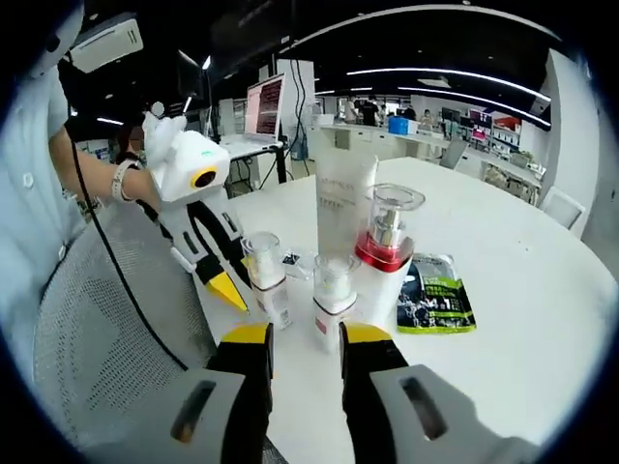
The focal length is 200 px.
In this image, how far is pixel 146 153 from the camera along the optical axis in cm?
12.8

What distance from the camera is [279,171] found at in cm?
80.0

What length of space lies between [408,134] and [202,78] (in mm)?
2534

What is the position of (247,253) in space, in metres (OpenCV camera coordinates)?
(-0.047, 0.017, 0.155)

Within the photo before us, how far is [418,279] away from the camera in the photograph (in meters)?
0.258

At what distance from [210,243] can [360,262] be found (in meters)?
0.325

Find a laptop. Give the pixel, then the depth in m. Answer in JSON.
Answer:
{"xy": [261, 105], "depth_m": 0.610}

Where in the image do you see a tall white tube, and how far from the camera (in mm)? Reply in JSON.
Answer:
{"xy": [343, 199], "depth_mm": 149}

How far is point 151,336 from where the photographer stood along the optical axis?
136 millimetres

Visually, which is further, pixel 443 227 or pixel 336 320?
pixel 443 227

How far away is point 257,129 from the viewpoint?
659 millimetres

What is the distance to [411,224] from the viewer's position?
39.3 centimetres

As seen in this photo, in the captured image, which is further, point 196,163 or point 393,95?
point 393,95

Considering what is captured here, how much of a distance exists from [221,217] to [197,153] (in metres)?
0.082

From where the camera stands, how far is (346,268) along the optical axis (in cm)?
13.0

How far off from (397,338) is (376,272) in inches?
4.77

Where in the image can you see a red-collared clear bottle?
(387, 243)

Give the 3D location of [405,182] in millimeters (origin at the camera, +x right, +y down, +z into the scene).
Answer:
(332, -168, 620)

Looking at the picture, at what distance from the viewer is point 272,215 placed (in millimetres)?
455

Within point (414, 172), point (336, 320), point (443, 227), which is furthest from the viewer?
point (414, 172)
